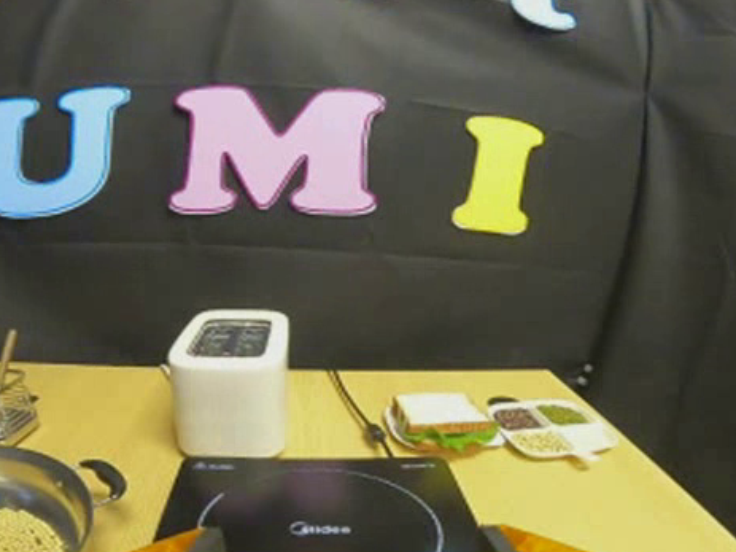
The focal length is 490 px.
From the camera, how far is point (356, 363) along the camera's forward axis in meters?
0.976

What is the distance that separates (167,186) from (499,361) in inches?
32.17

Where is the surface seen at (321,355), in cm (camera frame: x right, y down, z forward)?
(-9.3, 18.0, 95.8)

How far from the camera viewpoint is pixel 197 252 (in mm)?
882

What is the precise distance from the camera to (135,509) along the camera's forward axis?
15.71 inches

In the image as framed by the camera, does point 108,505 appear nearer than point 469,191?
Yes

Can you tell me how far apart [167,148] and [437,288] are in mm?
622

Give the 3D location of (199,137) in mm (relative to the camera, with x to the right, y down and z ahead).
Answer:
(-308, -313, 835)

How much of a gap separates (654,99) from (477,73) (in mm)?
496

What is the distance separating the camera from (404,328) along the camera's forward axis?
3.217 feet

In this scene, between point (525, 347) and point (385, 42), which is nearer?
point (385, 42)

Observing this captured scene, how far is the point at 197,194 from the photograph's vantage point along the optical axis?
2.824 feet

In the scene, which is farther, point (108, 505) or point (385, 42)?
point (385, 42)

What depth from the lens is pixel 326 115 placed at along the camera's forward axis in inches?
34.16

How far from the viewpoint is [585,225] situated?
1.015 meters

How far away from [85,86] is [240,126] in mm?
356

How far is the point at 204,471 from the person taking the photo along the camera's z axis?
0.421m
